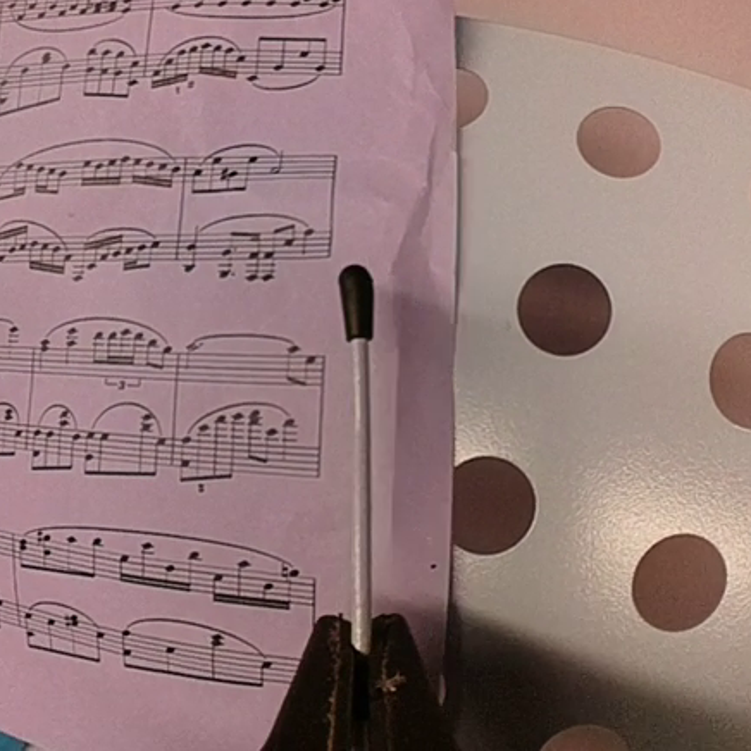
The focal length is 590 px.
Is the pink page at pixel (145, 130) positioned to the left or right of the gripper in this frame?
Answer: Left
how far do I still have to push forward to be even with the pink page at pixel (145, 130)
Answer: Around 7.5 centimetres
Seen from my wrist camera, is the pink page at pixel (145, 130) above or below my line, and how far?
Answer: Up by 7.7 centimetres
